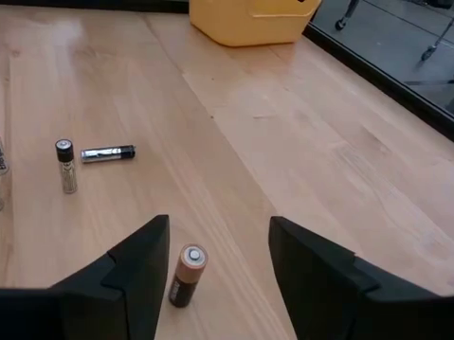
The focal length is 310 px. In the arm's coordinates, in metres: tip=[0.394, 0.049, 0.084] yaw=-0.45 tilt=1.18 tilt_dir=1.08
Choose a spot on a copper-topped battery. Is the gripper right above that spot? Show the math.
Copper-topped battery: at (186, 275)
Where the gripper would land: (192, 325)
Gap right in the picture ≈ -0.008 m
Gap up in the picture ≈ 0.010 m
Picture right, in the arm's axes = (cos(yaw), sin(yaw)) = (cos(-0.45), sin(-0.45)) = (0.900, -0.435)
Picture up, in the arm's axes = (-sin(yaw), cos(yaw)) = (0.435, 0.900)
Move = gap right × picture right + gap up × picture up = -0.008 × (0.900, -0.435) + 0.010 × (0.435, 0.900) = (-0.003, 0.012) m
New position = tip + move = (0.394, 0.049) + (-0.003, 0.012) = (0.391, 0.061) m
Length of the move = √((-0.003)² + 0.012²) = 0.012 m
Lined up (within 0.02 m)? 0.012 < 0.02, so yes
